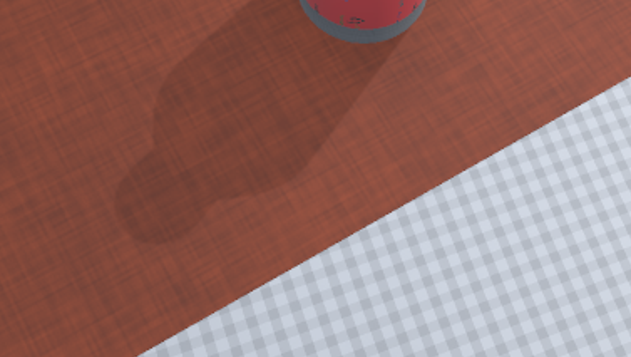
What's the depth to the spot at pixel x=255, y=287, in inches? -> 15.7
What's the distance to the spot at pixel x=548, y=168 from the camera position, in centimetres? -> 41.2
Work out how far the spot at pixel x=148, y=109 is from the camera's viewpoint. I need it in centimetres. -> 42.5
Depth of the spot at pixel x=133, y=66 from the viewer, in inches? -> 17.0
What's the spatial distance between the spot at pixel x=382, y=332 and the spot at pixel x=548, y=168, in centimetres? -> 11.0
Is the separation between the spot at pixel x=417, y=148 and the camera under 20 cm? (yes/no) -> No.
